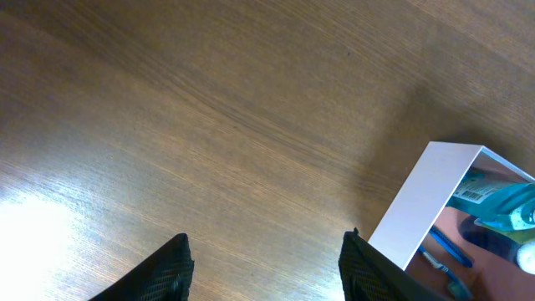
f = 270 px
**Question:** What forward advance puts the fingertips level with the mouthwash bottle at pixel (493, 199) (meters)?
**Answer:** Roughly 0.182 meters

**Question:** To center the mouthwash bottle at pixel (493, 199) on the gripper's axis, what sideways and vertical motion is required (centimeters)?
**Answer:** Right by 25.8 centimeters, down by 11.3 centimeters

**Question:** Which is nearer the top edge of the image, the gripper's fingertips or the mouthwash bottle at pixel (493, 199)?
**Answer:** The mouthwash bottle at pixel (493, 199)

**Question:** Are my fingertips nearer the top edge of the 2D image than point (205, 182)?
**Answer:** No

